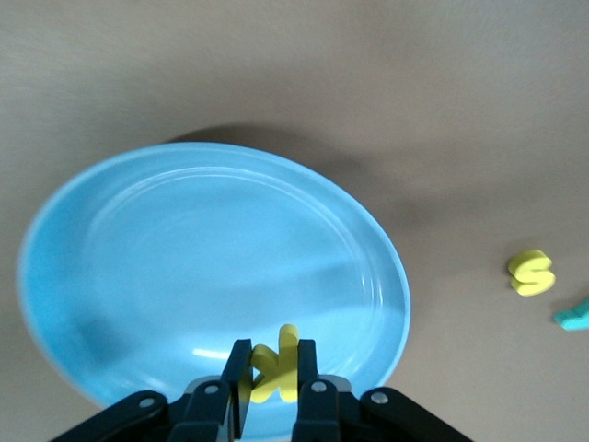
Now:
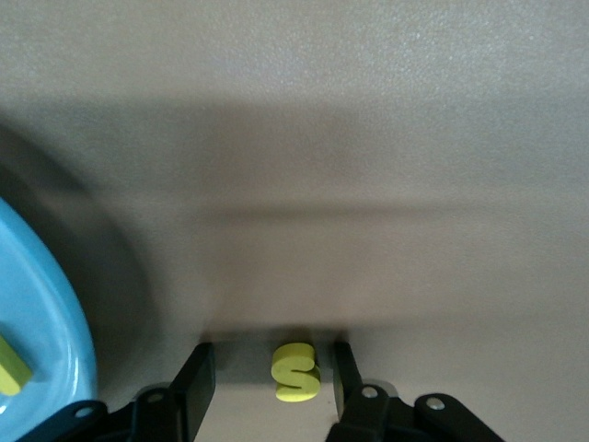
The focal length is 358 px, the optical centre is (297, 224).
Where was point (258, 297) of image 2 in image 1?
[500, 222]
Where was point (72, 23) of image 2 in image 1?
[366, 49]
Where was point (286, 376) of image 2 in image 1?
[526, 275]
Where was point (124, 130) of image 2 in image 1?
[402, 119]
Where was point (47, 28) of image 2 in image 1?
[348, 58]
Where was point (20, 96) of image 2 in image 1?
[327, 113]
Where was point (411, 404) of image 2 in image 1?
on the gripper
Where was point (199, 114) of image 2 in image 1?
[460, 92]
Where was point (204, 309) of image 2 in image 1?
[459, 240]
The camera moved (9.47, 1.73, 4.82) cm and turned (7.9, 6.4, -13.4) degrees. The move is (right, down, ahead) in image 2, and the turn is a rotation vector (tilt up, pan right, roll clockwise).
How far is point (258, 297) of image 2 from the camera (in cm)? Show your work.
Same point in image 1: (500, 222)
Lens distortion: small
With the camera's turn undone = (500, 222) rotated by (-7.9, -6.4, 13.4) degrees = (443, 311)
Parallax in x = 443 - 258 = 185 px
Pixels from centre = 443 - 297 = 146 px
Depth = (focal length × move right - pixels from centre × move ahead) / parallax = (358 × 9.47 - 146 × 4.82) / 185 = (3390.26 - 703.72) / 185 = 2686.54 / 185 = 14.5 cm
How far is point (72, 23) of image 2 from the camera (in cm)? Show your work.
Same point in image 1: (366, 49)
Lens distortion: small
With the camera's turn undone = (366, 49) rotated by (-7.9, -6.4, 13.4) degrees = (353, 123)
Parallax in x = 353 - 72 = 281 px
Pixels from centre = 353 - 297 = 56 px
Depth = (focal length × move right - pixels from centre × move ahead) / parallax = (358 × 9.47 - 56 × 4.82) / 281 = (3390.26 - 269.92) / 281 = 3120.34 / 281 = 11.1 cm
